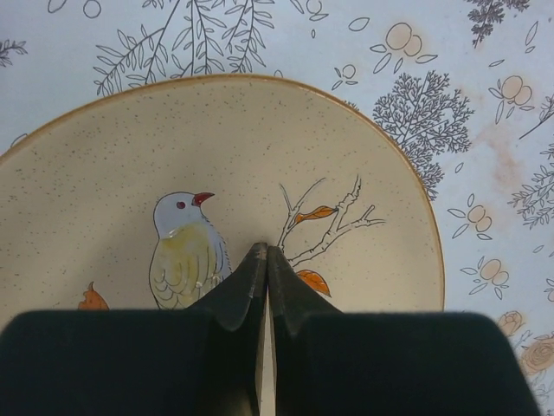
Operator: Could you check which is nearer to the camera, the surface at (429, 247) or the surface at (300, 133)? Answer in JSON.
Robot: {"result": "surface at (300, 133)"}
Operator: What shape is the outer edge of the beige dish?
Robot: Curved and rounded
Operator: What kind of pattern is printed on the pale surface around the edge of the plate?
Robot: Leafy sprigs and round fruit or berries
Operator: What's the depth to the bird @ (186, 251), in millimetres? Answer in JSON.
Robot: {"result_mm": 148}
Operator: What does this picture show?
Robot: A dark gripper is over a beige plate decorated with a bird and a branch, resting on a pale surface printed with plants.
